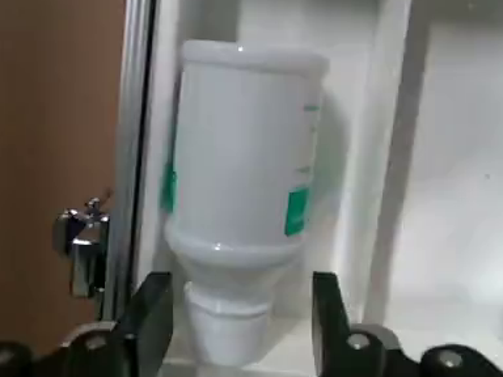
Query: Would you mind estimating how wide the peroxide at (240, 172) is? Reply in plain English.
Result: The peroxide at (240, 172) is roughly 43 mm across.
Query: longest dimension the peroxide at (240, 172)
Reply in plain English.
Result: At full length, the peroxide at (240, 172) measures close to 98 mm.
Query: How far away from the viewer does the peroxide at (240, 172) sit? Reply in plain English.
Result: The peroxide at (240, 172) has a depth from the camera of 143 mm.
